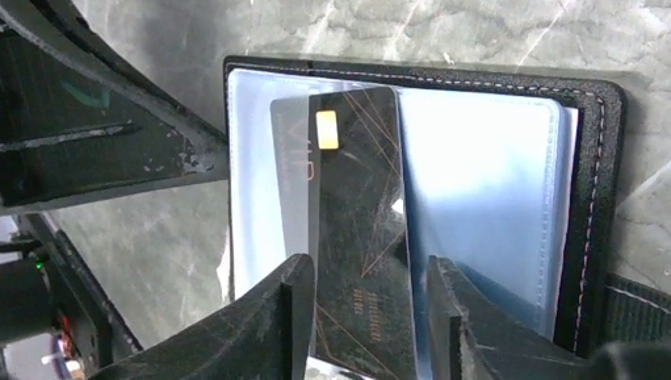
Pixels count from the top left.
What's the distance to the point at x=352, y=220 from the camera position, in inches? Maybe 6.5 in.
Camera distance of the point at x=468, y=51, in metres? About 0.138 m from the camera.
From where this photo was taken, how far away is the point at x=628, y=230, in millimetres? Around 114 mm.
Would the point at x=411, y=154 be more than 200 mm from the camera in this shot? No.
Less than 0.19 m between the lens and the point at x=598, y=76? Yes.
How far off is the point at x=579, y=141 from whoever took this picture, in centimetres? I'd estimate 11.3 cm.
